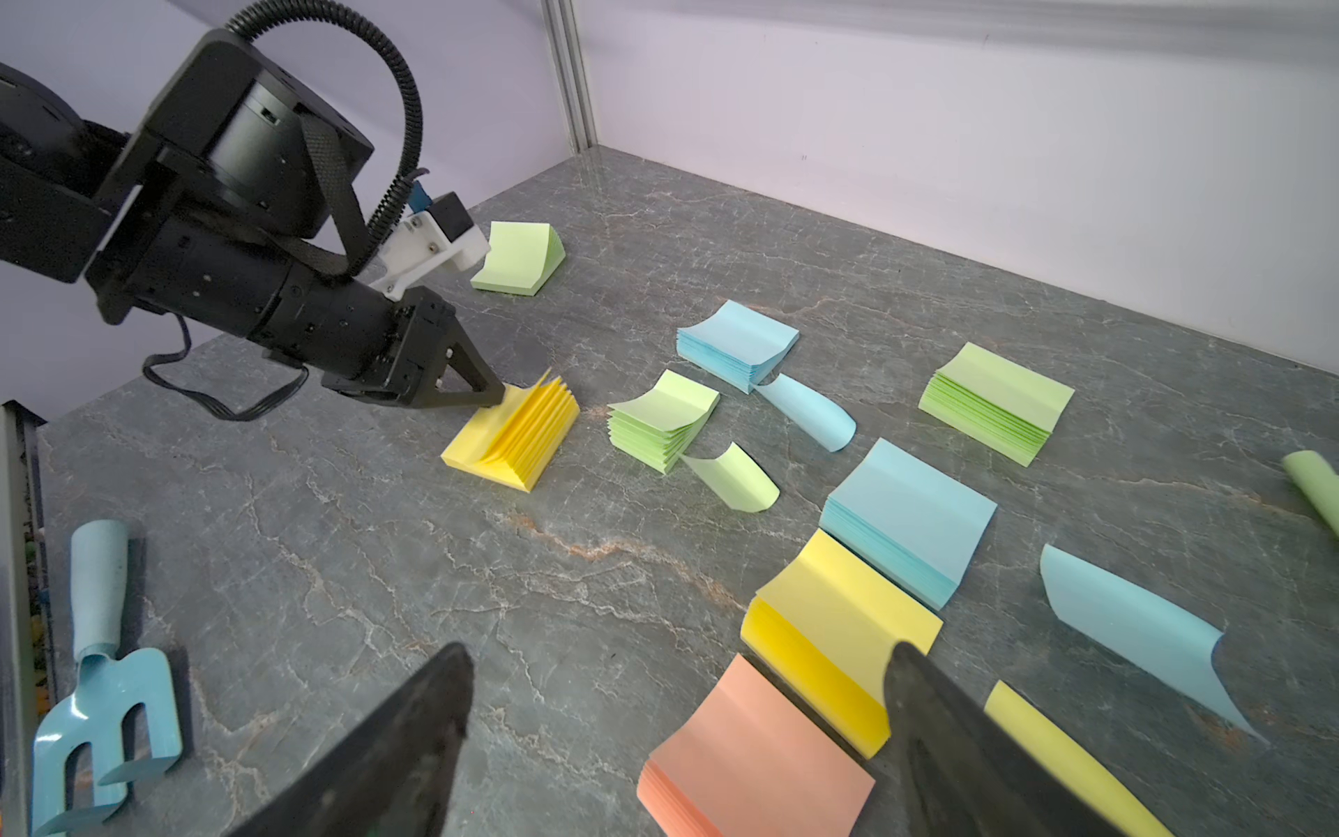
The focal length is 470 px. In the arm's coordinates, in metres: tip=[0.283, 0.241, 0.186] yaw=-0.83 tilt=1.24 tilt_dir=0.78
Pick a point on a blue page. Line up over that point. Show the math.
Blue page: at (1109, 608)
Spot straight below the gripper: (709, 791)
Gap right in the picture: about 0.216 m
Gap up in the picture: about 0.076 m
Picture right, in the arm's axes = (cos(yaw), sin(yaw)) = (cos(-0.83), sin(-0.83)) = (0.675, -0.738)
Picture up, in the arm's axes = (-sin(yaw), cos(yaw)) = (0.738, 0.675)
Move = gap right * picture right + gap up * picture up = 0.216 * (0.675, -0.738) + 0.076 * (0.738, 0.675) = (0.202, -0.108) m
Goal = tip + move = (0.283, 0.241) + (0.202, -0.108) = (0.485, 0.133) m
Length of the move = sqrt(0.202^2 + (-0.108)^2) = 0.229 m
Lined up before the move (within 0.02 m)? 0.229 >= 0.02, so no
